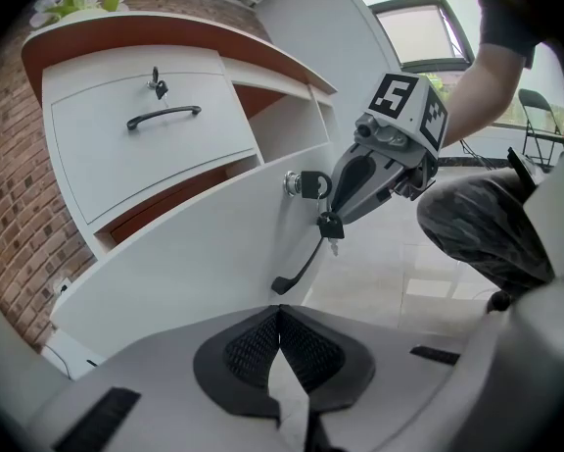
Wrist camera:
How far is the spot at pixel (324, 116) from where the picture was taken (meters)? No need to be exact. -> Around 0.83 m
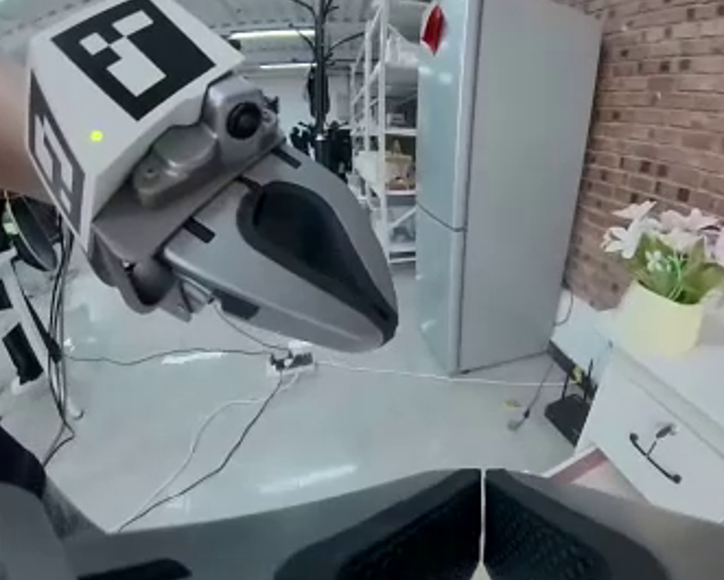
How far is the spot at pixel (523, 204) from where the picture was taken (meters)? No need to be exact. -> Around 1.13 m
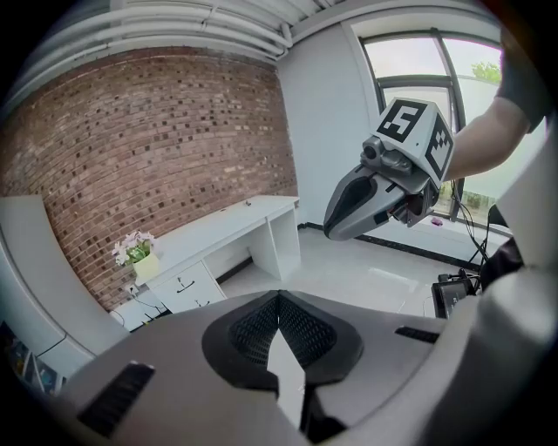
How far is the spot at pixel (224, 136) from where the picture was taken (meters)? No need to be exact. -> Around 1.13 m
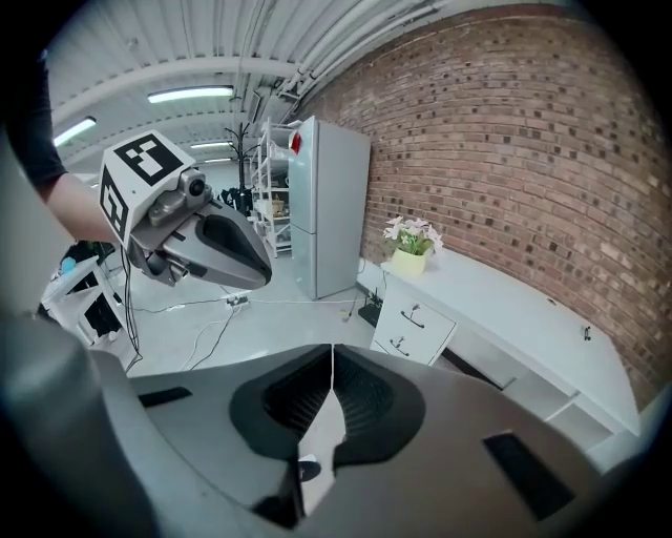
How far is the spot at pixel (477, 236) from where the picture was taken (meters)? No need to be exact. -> Around 0.76 m
